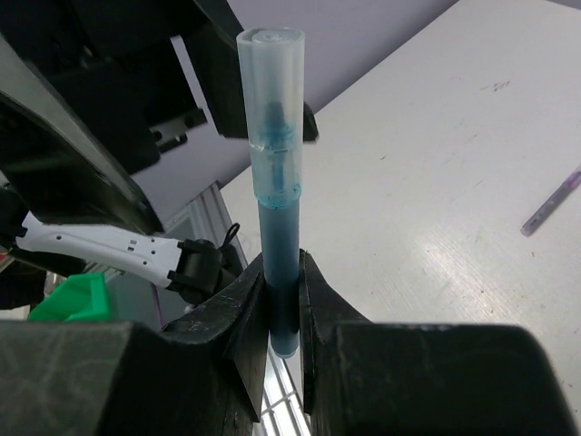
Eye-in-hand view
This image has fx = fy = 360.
direct distance point (232, 109)–point (428, 52) (centimetres)	65.9
shallower of point (129, 185) and point (357, 198)	point (129, 185)
Distance (point (504, 117), point (93, 62)) (centimetres)	56.9
point (58, 53) distance from viewpoint (centimetres)	15.1
point (428, 52) depth (centimetres)	69.2
point (504, 117) depth from viewpoint (centimetres)	54.2
